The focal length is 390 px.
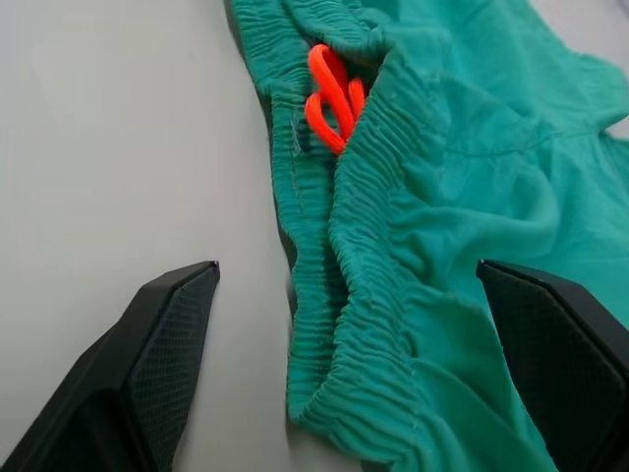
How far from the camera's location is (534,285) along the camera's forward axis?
7.7 cm

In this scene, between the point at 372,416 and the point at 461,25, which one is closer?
the point at 372,416

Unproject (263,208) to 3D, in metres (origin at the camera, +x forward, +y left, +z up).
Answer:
(0.119, 0.015, 0.009)

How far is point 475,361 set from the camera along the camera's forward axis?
0.322 ft

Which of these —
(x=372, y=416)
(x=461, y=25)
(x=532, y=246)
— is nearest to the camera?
(x=372, y=416)

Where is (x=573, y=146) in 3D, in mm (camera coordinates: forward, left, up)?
(175, -119, 41)

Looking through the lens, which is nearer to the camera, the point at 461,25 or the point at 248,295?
the point at 248,295

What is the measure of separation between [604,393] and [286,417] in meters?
0.066

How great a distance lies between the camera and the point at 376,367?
0.275 feet

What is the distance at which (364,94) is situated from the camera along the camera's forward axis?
4.40 inches

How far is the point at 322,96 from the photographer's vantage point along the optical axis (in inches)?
4.28

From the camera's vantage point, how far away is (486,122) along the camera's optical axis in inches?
5.67

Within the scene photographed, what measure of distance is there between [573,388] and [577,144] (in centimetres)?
15.5

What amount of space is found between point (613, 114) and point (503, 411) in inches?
8.39

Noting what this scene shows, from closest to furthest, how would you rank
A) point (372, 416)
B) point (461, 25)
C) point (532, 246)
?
point (372, 416)
point (532, 246)
point (461, 25)

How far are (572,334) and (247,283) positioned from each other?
75mm

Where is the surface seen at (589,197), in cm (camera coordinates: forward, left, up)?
(15.6, -11.2, 1.6)

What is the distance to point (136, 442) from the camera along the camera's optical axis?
0.200 ft

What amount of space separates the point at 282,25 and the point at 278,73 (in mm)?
20

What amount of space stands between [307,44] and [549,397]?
11.3 cm

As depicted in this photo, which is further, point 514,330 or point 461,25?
point 461,25

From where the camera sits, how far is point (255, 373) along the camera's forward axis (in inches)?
3.83

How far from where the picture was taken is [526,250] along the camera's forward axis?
0.411 ft
